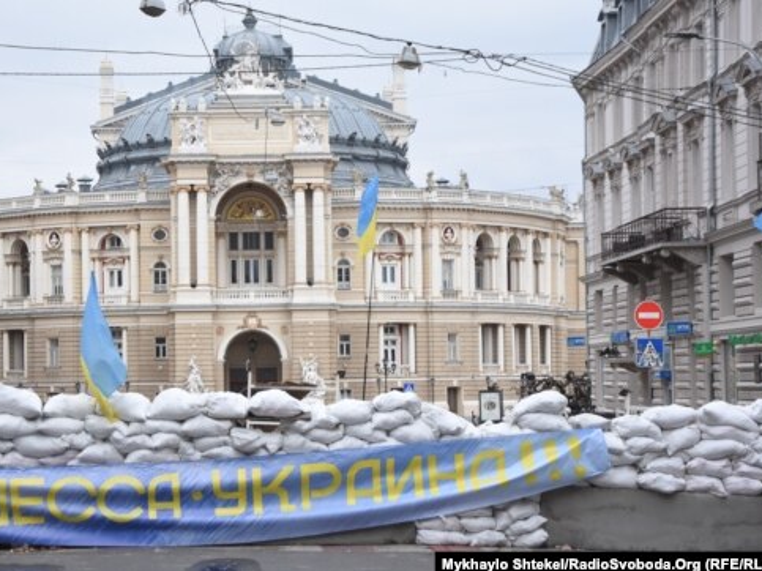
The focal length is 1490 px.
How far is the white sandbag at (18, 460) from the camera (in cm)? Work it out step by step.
Endpoints: (1, 461), (38, 461)
Physical size ~ 33.3 cm
Apparent size = 38 - 1 = 37 px
Distance = focal length * physical size / apparent size = 1490 * 33.3 / 37 = 1341.0 cm
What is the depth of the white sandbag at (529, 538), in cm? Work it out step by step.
Endpoints: (513, 546), (548, 534)
Physical size ~ 33.3 cm
Apparent size = sqrt((548 - 513)**2 + (546 - 534)**2) = 37 px
Distance = focal length * physical size / apparent size = 1490 * 33.3 / 37 = 1341.0 cm
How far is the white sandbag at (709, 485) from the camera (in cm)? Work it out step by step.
Endpoints: (685, 483), (725, 489)
Physical size ~ 36.8 cm
Apparent size = sqrt((725 - 685)**2 + (489 - 483)**2) = 40 px
Distance = focal length * physical size / apparent size = 1490 * 36.8 / 40 = 1370.8 cm
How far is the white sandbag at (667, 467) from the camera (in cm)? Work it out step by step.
Endpoints: (645, 465), (684, 471)
Physical size ~ 36.0 cm
Apparent size = sqrt((684 - 645)**2 + (471 - 465)**2) = 39 px
Distance = focal length * physical size / apparent size = 1490 * 36.0 / 39 = 1375.4 cm
